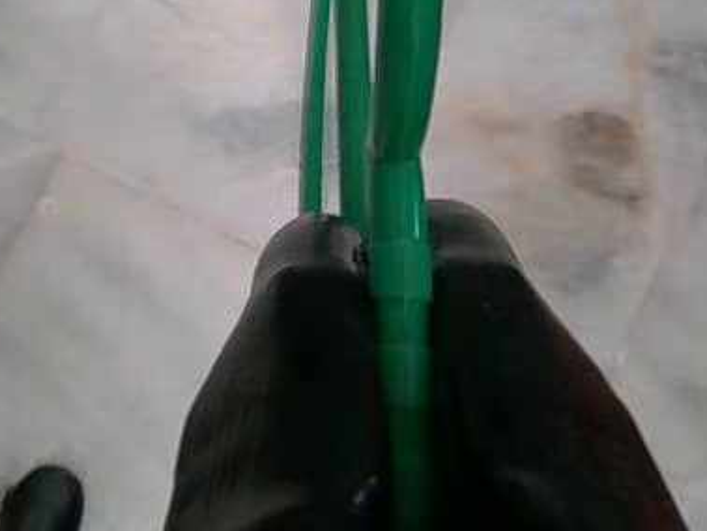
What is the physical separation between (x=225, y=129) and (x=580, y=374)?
70.7 cm

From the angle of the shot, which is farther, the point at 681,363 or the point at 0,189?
the point at 681,363

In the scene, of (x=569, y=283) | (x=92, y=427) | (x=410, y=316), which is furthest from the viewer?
(x=569, y=283)

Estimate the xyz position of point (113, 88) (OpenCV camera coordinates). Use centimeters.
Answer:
(-23.8, -17.6, 72.3)

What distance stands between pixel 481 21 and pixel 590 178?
8.01 inches

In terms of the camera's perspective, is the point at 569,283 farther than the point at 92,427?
Yes

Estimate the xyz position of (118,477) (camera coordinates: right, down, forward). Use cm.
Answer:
(-21.7, 19.6, 69.3)

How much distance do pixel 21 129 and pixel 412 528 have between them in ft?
2.405

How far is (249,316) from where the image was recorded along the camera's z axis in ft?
0.225

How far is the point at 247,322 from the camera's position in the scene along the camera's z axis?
0.068 metres

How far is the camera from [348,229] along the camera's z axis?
0.081 metres

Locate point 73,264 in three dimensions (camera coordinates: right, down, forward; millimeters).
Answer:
(-267, -1, 702)

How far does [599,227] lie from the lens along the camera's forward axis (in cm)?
82.9

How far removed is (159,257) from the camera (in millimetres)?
719

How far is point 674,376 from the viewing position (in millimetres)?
843

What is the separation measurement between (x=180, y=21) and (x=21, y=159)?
211 millimetres

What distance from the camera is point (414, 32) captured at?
0.070 metres

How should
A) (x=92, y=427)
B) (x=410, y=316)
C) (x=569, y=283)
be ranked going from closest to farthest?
(x=410, y=316) < (x=92, y=427) < (x=569, y=283)

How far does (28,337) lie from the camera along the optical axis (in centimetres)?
68.7

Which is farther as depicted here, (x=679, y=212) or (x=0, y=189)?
(x=679, y=212)

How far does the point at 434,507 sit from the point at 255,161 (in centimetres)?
70.1

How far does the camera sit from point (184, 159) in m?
0.732

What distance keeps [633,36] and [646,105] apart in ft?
0.261
